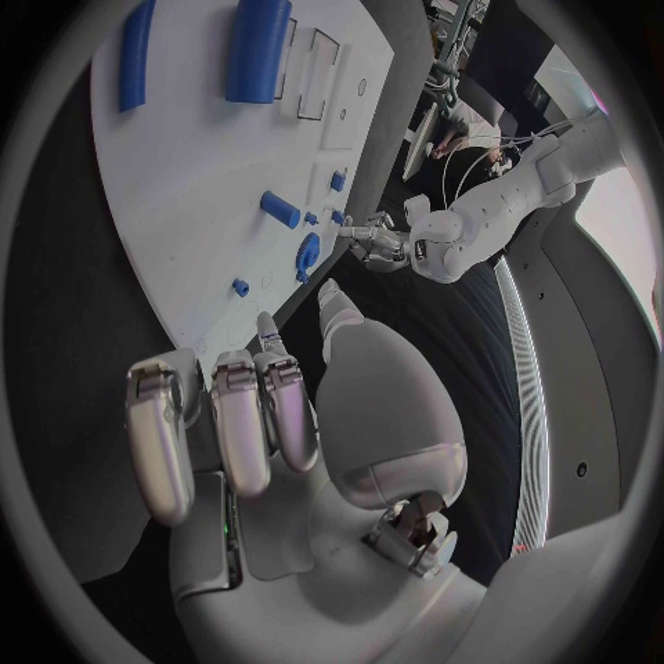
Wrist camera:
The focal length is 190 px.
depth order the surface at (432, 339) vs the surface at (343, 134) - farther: the surface at (432, 339)
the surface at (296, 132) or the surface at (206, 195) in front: the surface at (206, 195)
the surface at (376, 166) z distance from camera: 0.433 m
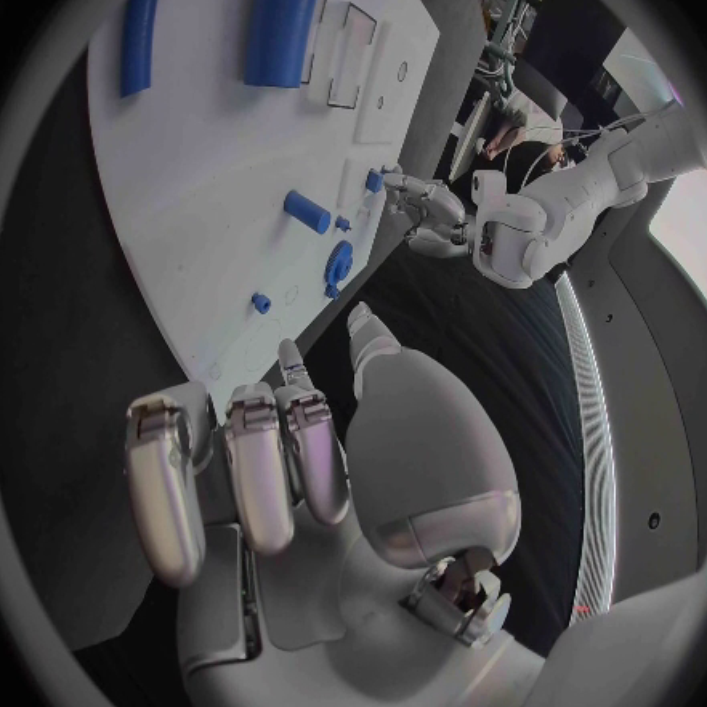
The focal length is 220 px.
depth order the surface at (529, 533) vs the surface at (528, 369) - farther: the surface at (528, 369)
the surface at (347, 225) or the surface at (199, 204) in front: the surface at (199, 204)
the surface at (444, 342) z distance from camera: 0.988 m
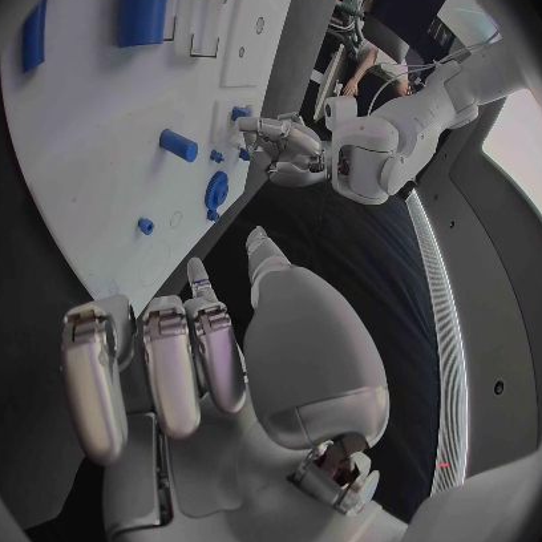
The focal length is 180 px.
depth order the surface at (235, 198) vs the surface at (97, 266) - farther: the surface at (235, 198)
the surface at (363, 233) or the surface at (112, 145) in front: the surface at (112, 145)
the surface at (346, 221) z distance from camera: 1.368 m
